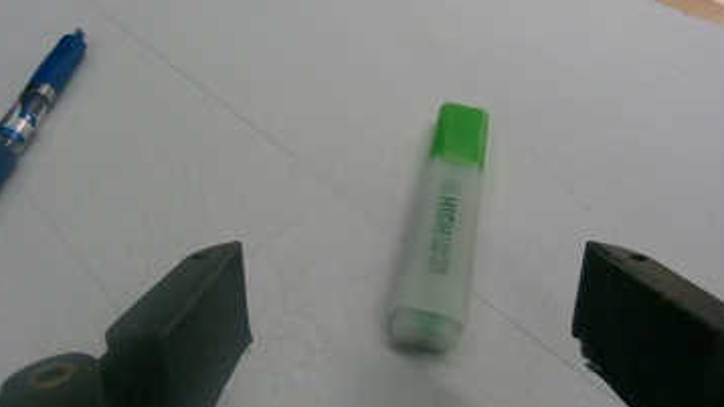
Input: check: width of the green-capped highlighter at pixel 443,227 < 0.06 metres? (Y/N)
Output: Y
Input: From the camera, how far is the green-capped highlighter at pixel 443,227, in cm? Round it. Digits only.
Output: 16
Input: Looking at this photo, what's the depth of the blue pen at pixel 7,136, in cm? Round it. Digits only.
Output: 18
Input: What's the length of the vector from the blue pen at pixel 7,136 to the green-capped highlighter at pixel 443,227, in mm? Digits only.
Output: 184
